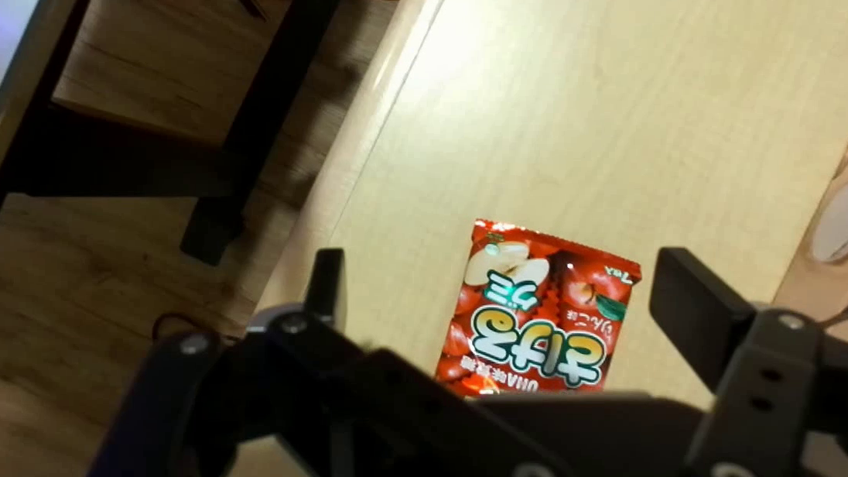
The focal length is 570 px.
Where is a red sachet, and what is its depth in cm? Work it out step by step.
Position in the image: (538, 312)
Edges: (456, 302), (616, 343)
Size in pixels = √((616 - 456)² + (343 - 302)²) = 165 px
Real size ≈ 9.3 cm
Depth = focal length · real size / size in pixels = 570 · 9.3 / 165 = 32.1 cm
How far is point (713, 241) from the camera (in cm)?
33.6
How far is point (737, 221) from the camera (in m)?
0.335
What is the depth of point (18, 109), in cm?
34.1
